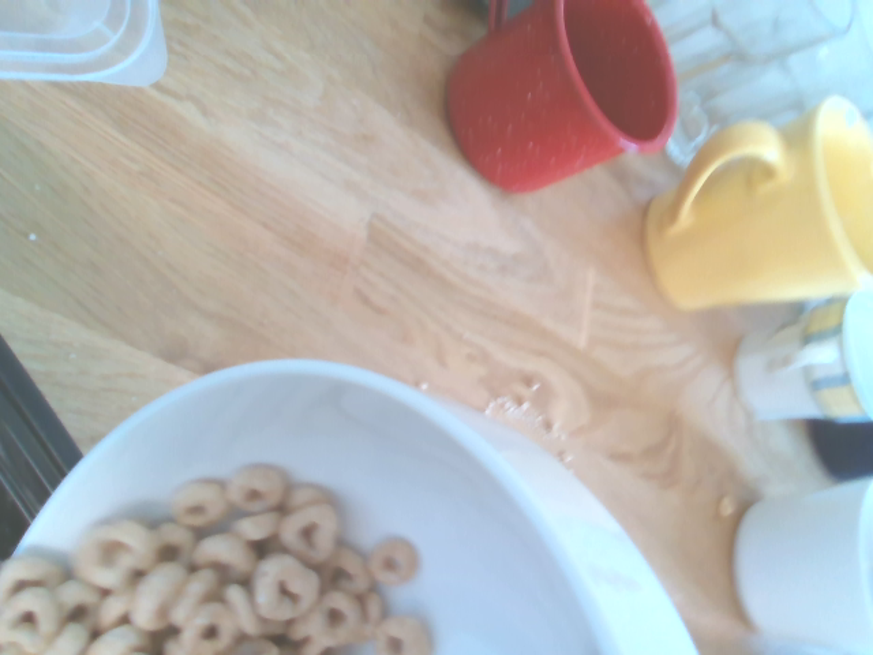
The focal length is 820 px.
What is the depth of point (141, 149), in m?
0.287
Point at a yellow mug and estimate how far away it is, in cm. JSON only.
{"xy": [764, 204], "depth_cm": 42.6}
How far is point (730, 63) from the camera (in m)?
0.475
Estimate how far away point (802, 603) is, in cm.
45.0
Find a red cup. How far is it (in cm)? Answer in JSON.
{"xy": [566, 88], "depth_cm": 34.0}
